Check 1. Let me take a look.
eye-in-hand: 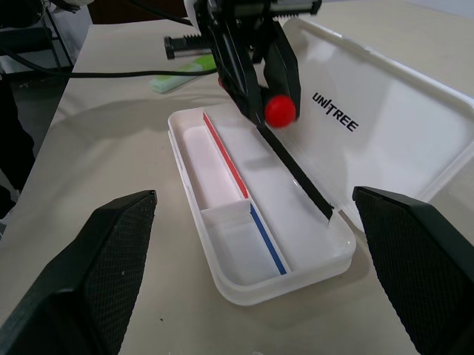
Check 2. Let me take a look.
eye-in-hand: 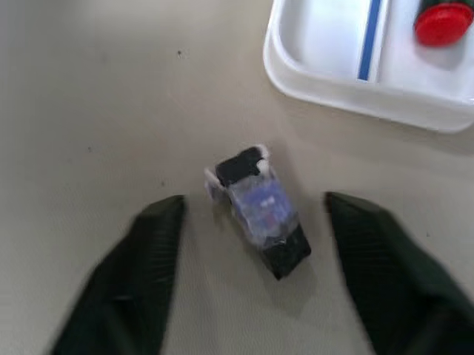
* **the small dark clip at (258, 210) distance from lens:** 8.9 cm
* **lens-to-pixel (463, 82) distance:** 10.9 cm
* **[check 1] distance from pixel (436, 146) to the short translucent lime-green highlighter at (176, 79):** 30.3 cm
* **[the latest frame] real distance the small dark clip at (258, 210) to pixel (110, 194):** 5.1 cm
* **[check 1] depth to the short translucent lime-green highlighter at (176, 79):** 36.0 cm
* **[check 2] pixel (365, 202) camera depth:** 8.8 cm
